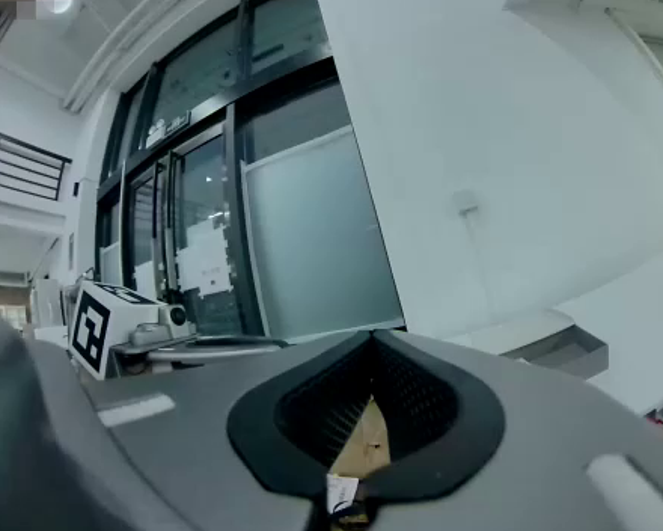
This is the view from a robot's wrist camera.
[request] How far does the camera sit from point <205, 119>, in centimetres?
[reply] 162.9 centimetres
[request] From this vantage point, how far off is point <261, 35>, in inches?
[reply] 67.0 inches
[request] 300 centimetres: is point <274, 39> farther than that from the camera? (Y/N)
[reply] N
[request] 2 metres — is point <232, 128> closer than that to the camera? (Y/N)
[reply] Y
